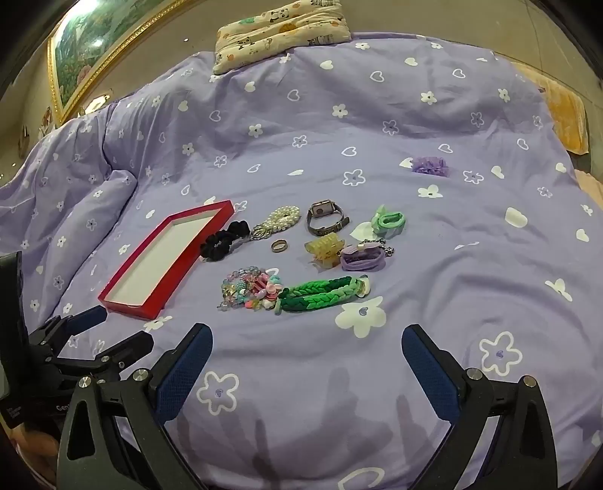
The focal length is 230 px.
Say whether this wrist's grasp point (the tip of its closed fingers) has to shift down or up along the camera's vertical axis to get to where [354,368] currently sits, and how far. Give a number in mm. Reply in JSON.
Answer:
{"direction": "down", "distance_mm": 47}

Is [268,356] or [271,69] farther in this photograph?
[271,69]

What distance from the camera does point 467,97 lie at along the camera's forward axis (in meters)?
0.38

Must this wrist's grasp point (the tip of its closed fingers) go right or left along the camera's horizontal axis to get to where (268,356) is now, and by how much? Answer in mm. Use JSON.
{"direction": "left", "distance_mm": 33}

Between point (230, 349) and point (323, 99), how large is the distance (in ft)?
2.07

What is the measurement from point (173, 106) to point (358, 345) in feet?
2.74

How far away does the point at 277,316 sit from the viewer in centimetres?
21.7

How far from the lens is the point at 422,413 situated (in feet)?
0.40

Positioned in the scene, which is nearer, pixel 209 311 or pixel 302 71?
pixel 209 311

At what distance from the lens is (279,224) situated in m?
0.35

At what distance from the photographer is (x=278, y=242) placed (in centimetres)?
33.1

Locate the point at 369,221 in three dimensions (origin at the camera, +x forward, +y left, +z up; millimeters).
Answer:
(315, -88, 52)

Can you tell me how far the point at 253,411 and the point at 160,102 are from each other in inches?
35.08

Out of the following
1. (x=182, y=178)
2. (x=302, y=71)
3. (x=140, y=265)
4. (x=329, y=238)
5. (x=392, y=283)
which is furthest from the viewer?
(x=182, y=178)

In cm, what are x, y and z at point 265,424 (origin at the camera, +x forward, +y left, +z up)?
(14.4, 3.1, -12.6)

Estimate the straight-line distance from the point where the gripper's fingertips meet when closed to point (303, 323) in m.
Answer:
0.07

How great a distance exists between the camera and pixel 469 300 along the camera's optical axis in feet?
0.58

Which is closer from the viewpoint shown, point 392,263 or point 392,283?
point 392,283

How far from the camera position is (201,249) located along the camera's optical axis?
0.35m

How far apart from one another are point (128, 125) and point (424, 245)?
103.5 centimetres

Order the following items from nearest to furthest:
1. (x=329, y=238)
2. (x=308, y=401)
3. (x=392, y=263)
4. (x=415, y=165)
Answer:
(x=308, y=401), (x=392, y=263), (x=329, y=238), (x=415, y=165)

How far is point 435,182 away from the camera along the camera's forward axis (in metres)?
0.33

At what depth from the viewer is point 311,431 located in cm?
13.4

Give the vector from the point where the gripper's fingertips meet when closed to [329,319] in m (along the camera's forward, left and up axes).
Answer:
(0.061, -0.018, -0.014)

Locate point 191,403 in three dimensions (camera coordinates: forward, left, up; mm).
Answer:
(162, 104, -131)

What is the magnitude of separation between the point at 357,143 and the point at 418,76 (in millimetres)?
275

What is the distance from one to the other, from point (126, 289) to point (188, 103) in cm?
58.7
